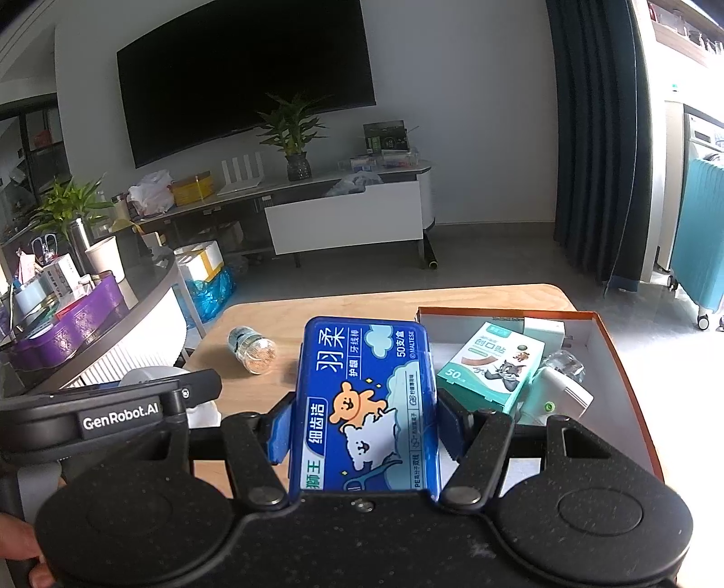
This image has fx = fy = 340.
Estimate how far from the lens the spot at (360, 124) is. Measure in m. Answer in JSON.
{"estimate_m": 1.37}
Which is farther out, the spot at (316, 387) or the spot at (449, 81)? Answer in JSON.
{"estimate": "spot at (449, 81)"}
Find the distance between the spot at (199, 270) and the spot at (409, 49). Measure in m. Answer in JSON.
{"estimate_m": 1.33}
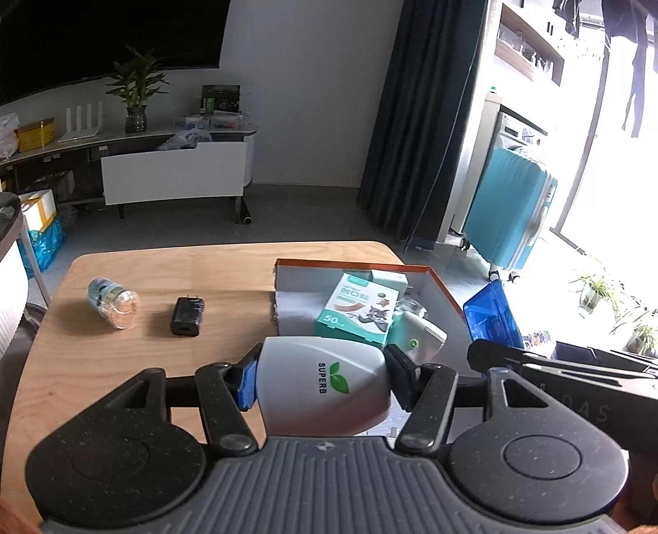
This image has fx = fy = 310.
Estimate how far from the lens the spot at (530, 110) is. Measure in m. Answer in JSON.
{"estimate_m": 1.89}
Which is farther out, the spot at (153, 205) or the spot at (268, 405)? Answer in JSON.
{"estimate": "spot at (153, 205)"}
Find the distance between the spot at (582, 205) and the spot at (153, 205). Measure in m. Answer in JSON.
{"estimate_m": 3.10}
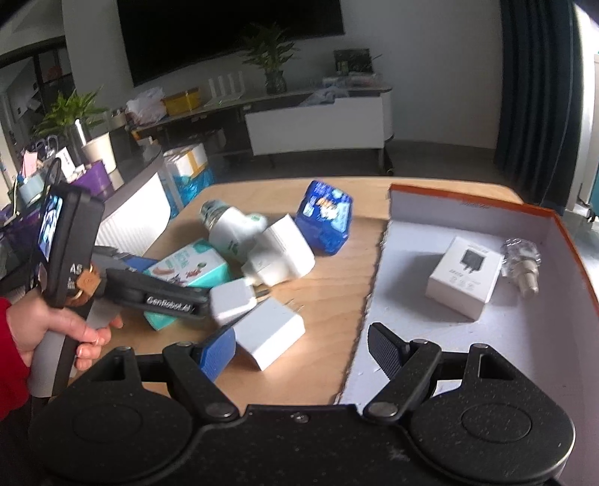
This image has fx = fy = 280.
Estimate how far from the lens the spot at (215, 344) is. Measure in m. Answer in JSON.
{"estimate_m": 0.10}
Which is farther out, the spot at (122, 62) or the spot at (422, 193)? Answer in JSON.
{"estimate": "spot at (122, 62)"}
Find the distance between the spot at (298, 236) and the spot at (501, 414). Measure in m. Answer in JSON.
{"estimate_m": 0.22}
